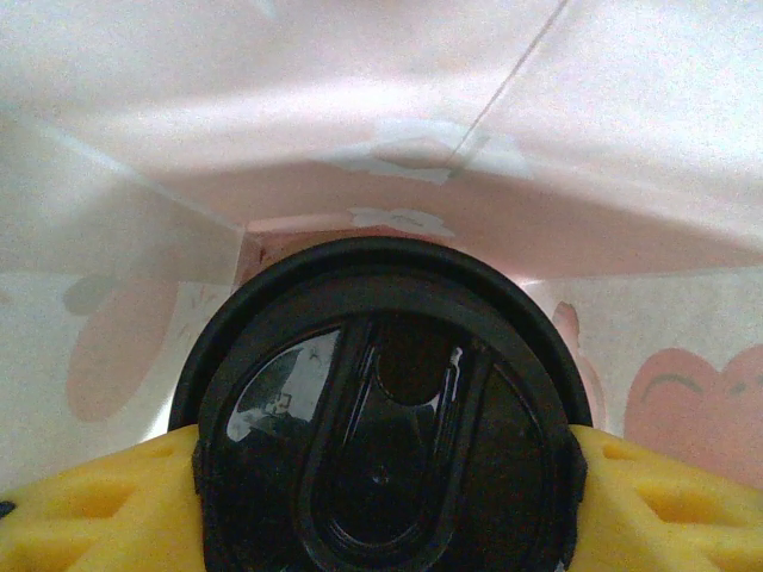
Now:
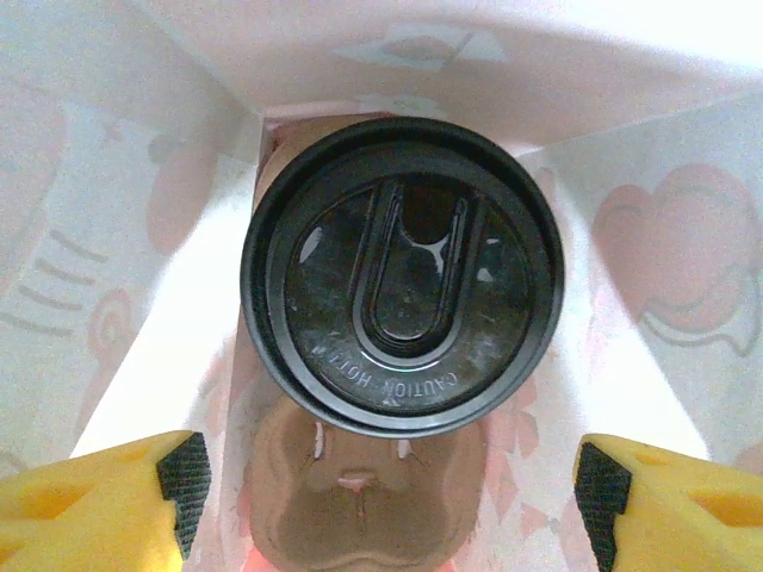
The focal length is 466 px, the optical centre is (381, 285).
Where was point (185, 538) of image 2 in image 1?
on the gripper
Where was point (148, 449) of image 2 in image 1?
on the gripper
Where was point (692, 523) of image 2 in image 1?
on the gripper
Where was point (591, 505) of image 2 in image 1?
on the gripper
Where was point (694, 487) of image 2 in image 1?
on the gripper
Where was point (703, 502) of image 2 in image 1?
on the gripper
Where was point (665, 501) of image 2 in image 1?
on the gripper
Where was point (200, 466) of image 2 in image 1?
on the gripper
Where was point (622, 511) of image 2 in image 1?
on the gripper
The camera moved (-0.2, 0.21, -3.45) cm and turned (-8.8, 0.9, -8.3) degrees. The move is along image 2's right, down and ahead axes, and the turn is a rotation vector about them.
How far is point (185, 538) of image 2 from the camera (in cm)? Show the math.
In image 1: it moves with the camera, so can't triangulate
Estimated depth ~ 8.6 cm
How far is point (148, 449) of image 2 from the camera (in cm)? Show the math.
In image 1: it moves with the camera, so can't triangulate
Estimated depth ~ 8.0 cm
